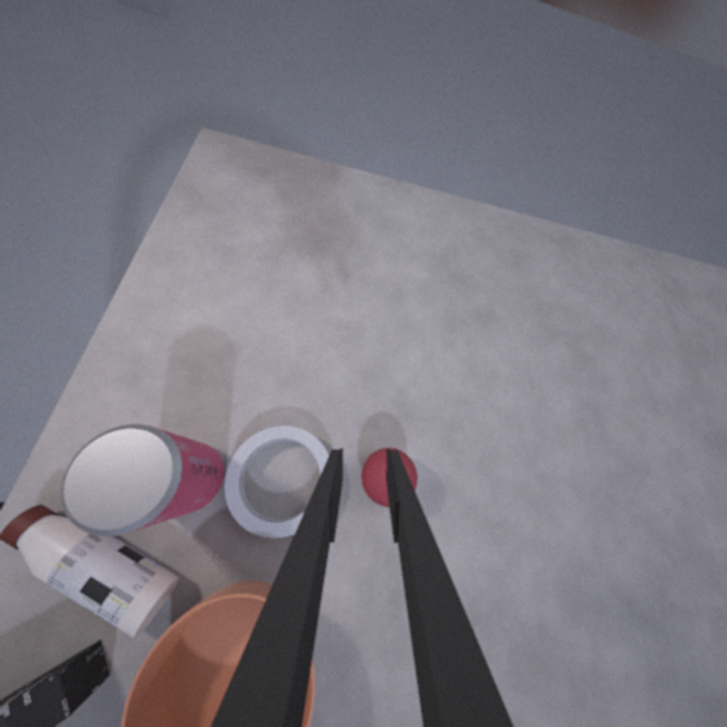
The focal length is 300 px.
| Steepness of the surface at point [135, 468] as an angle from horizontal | 0 deg |
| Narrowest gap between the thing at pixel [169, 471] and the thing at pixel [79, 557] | 1.2 inches |
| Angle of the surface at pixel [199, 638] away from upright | 90 deg |
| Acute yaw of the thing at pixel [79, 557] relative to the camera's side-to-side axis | 29 deg |
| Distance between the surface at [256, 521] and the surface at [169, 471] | 4.5 inches |
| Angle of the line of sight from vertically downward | 23 deg |
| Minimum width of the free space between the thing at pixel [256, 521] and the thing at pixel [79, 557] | 2.4 inches |
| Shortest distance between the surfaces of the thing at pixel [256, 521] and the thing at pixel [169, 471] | 0.2 inches |
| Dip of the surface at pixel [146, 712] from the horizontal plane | 83 deg |
